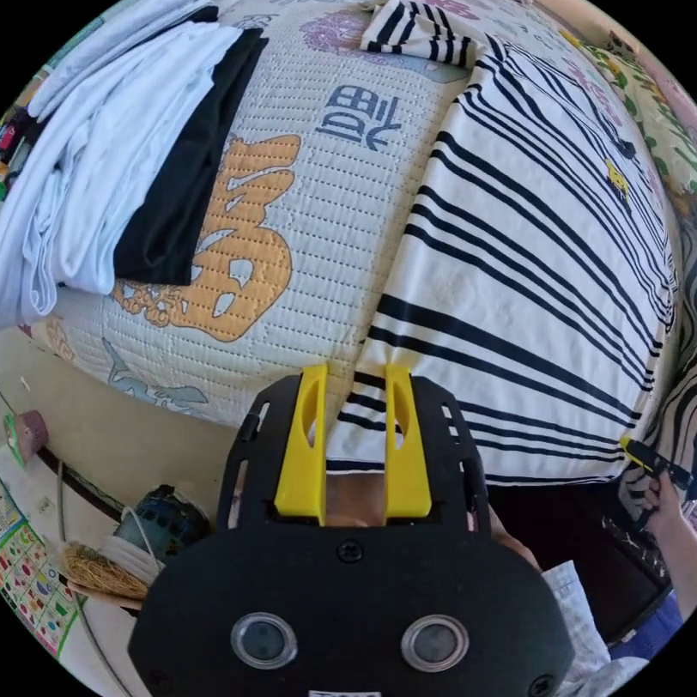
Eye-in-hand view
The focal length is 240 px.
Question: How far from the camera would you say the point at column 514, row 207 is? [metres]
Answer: 0.164 metres.

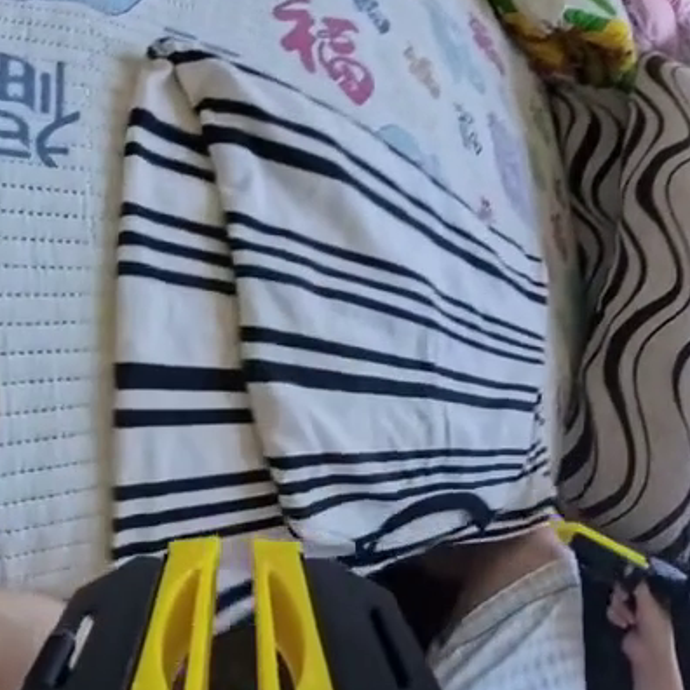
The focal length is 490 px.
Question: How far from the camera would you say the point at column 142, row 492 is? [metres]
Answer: 0.220 metres.

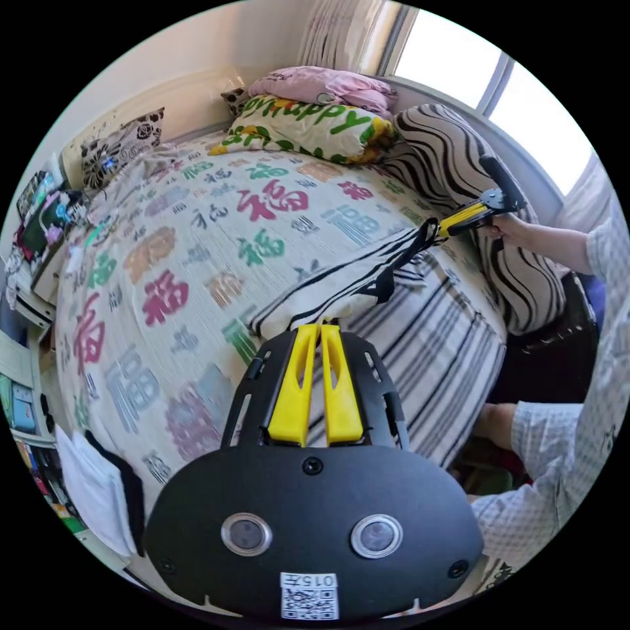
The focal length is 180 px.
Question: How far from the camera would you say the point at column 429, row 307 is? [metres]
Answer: 0.407 metres.

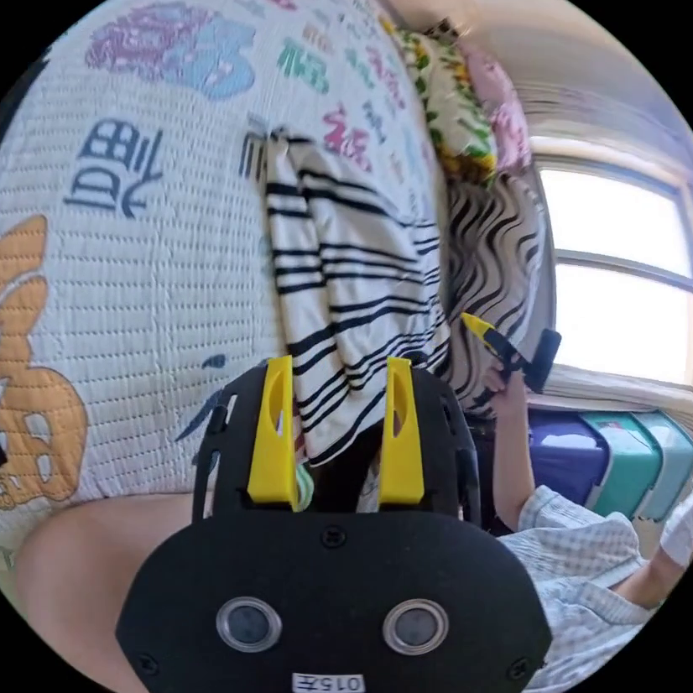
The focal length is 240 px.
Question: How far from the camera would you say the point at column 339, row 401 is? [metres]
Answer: 0.283 metres.

